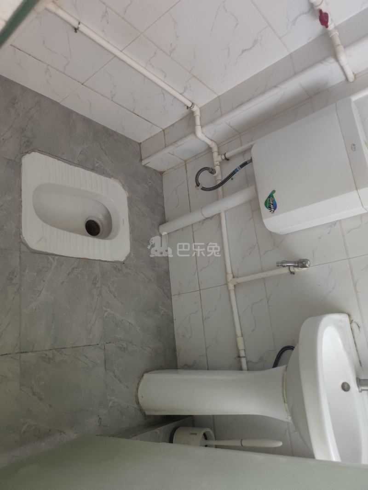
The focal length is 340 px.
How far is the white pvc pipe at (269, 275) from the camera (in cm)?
124.4
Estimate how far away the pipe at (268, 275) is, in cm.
124.4
